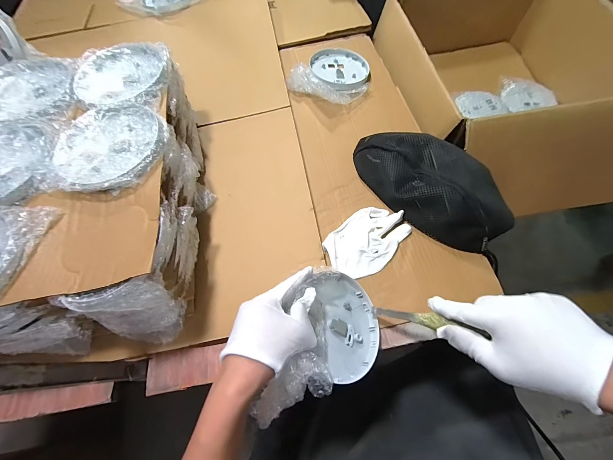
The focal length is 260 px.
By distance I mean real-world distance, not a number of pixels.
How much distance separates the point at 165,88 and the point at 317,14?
54.2 cm

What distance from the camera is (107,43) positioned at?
683mm

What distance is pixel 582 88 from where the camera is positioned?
0.696 meters

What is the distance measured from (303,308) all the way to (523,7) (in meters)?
1.035

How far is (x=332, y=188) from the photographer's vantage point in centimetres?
49.2

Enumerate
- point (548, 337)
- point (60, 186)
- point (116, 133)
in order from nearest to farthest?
point (548, 337) → point (60, 186) → point (116, 133)

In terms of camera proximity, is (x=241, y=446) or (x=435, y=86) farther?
(x=435, y=86)

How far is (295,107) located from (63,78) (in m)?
0.393

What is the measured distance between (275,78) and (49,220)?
479 millimetres

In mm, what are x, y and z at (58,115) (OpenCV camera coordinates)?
(-348, -161, 370)

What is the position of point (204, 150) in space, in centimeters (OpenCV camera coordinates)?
(-20.0, -15.7, 51.9)

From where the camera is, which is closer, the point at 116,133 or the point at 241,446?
the point at 241,446

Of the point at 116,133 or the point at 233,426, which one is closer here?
the point at 233,426

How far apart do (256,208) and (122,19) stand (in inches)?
28.27

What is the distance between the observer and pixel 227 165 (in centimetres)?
50.3

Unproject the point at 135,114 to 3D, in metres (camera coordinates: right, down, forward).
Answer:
(-0.240, -0.162, 0.371)

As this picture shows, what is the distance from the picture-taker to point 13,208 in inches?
12.09

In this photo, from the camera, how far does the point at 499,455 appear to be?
0.386 metres

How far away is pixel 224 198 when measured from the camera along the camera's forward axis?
0.472 metres

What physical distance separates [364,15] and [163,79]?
584 mm

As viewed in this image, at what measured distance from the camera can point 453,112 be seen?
487mm

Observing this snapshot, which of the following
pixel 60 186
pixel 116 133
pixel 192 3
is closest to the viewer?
pixel 60 186

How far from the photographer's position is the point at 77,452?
2.172 feet
